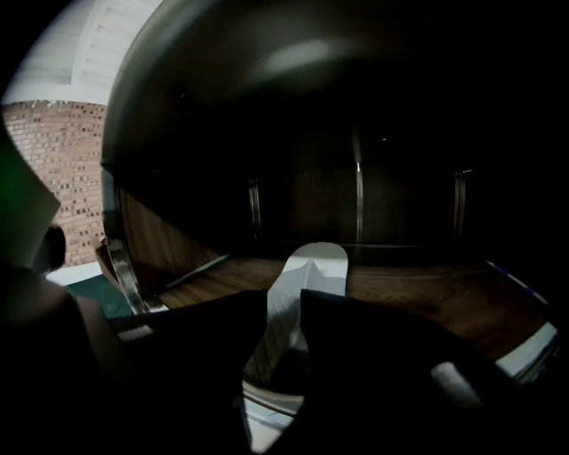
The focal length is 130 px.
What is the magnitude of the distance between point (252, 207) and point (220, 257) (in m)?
0.226

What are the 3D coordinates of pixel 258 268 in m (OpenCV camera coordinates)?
(-0.052, 0.095, 0.279)

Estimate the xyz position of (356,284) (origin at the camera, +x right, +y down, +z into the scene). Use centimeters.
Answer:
(12.0, 9.8, 19.2)

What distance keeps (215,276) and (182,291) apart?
7.0cm

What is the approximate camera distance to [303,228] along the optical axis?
44.4 cm

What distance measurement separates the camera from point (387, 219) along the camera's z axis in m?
0.337

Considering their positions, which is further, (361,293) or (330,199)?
(330,199)

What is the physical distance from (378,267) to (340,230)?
0.586 ft

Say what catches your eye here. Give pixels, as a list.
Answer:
- pale slipper [312, 262]

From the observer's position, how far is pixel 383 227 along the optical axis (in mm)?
344

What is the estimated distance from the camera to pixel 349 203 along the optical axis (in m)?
0.372

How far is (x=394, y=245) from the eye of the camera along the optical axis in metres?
0.324

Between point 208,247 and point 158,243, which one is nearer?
point 158,243

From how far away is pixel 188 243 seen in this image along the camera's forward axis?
268mm

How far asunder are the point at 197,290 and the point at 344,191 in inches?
17.00

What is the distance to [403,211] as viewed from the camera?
314mm

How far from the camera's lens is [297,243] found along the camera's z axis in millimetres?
439

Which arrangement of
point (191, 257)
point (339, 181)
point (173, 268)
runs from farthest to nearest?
point (339, 181), point (191, 257), point (173, 268)
